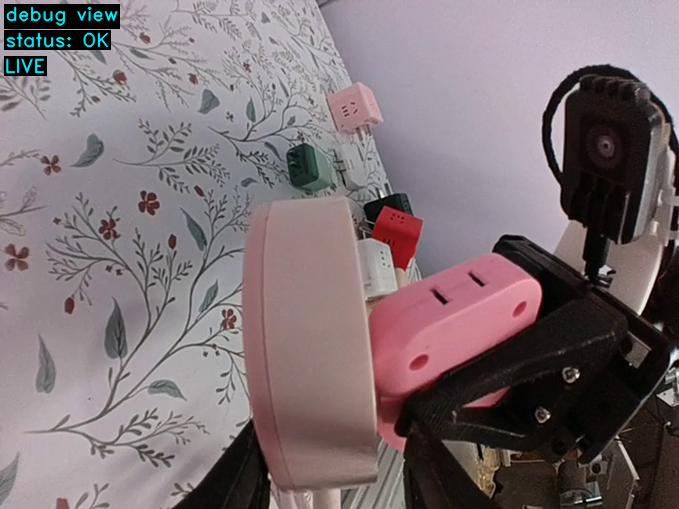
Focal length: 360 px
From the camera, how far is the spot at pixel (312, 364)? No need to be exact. Approximately 7 centimetres
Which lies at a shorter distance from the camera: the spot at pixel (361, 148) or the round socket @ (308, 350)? The round socket @ (308, 350)
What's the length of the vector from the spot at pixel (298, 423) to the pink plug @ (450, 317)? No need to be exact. Approximately 4 centimetres
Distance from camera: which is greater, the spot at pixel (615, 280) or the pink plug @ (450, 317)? The spot at pixel (615, 280)
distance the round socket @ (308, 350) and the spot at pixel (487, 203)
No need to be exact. Approximately 70 centimetres
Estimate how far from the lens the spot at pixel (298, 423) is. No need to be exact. Approximately 7 centimetres
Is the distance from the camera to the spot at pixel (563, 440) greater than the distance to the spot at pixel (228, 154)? No
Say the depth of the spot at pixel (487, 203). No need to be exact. Approximately 69 centimetres
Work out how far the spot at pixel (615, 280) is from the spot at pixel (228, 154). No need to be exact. Approximately 28 centimetres
